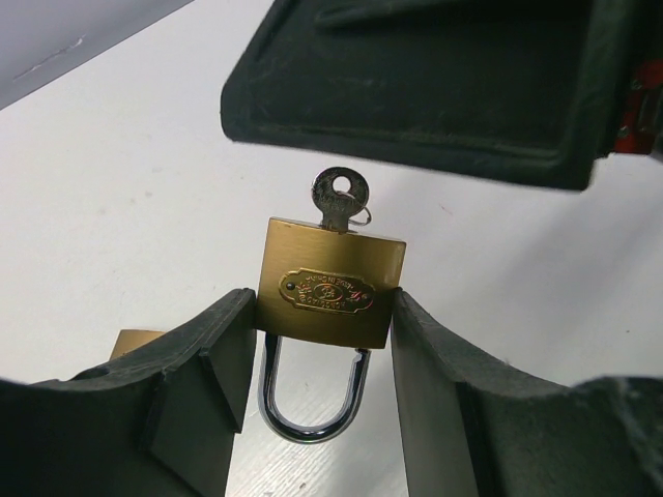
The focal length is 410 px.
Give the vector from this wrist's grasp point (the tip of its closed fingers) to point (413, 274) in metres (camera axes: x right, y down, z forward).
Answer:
(0.067, 0.002, 0.174)

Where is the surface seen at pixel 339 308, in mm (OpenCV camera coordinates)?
(1, 18, 135)

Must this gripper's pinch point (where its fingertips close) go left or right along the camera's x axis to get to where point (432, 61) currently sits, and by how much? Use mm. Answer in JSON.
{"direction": "right", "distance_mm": 21}

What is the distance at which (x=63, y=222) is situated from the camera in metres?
0.390

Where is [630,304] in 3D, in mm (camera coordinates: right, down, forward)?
(216, 39, 294)

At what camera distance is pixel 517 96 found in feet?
0.203

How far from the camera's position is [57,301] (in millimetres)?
346

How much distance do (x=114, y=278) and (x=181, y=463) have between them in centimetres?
31.8

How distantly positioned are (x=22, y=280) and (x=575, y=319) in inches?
18.22

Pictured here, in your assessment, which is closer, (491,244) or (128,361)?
(128,361)

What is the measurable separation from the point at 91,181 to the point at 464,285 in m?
0.377

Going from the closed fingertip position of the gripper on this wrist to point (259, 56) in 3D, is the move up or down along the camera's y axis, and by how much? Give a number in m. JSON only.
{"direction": "up", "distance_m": 0.057}

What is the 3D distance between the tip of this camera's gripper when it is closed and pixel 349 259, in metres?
0.023

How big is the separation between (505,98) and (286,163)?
0.348 metres

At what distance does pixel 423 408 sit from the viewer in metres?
0.091

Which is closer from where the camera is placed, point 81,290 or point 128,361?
point 128,361

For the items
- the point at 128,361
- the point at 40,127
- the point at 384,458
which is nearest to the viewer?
the point at 128,361

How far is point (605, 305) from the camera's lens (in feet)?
0.971

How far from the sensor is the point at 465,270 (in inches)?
12.63

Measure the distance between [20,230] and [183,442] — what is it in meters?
0.420

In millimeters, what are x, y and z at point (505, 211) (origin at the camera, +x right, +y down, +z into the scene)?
(144, -35, 344)

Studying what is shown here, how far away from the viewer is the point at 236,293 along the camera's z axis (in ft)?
0.445

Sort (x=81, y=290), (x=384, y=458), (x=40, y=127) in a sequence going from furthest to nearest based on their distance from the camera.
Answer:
(x=40, y=127) > (x=81, y=290) > (x=384, y=458)

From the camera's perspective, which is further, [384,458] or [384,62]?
[384,458]

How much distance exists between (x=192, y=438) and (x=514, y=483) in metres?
0.063

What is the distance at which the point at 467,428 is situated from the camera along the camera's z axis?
0.060 m

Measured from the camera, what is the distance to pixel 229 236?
361mm
